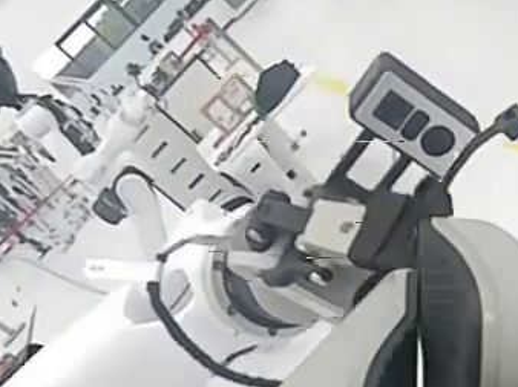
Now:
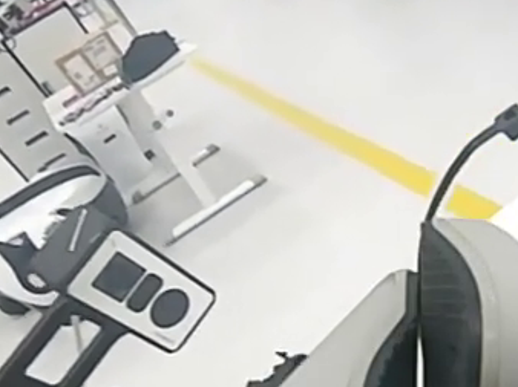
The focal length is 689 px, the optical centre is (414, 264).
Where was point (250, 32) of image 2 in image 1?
[356, 37]
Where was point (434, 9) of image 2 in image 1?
out of view
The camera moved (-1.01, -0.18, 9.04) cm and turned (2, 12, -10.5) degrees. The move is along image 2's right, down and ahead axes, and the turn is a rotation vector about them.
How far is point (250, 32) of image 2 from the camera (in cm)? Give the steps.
In image 1: (356, 37)
Lens distortion: small
Corrected for the turn = (356, 37) rotated by (-2, -12, 10.5) degrees = (250, 36)
Shift in y = 36 - 32 = 4 px, too small to triangulate
Depth by eye ≈ 468.8 cm
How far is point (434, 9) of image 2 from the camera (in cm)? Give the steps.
In image 1: out of view, so can't triangulate
Depth by eye ≈ 358.5 cm
